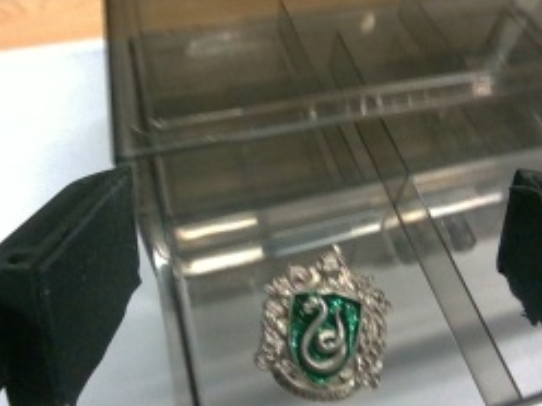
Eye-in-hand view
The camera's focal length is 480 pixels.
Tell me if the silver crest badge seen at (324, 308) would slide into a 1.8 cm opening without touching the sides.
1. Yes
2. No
2
